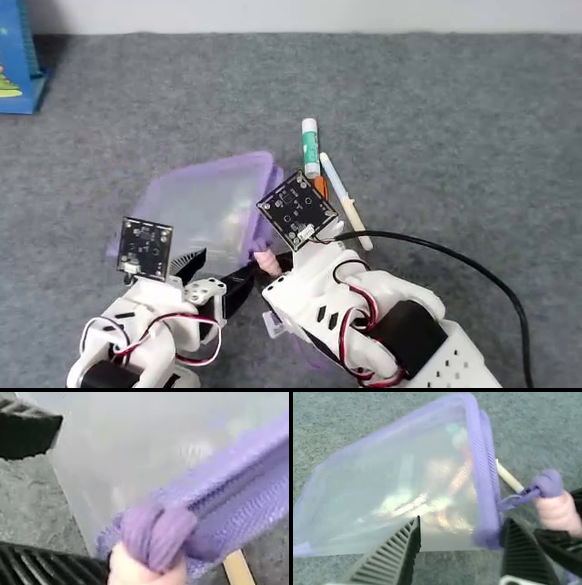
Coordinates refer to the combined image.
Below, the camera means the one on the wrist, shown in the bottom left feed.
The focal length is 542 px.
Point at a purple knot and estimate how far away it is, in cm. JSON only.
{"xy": [158, 537], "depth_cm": 10.7}
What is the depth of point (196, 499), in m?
0.139
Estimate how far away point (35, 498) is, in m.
0.290
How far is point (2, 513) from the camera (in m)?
0.288
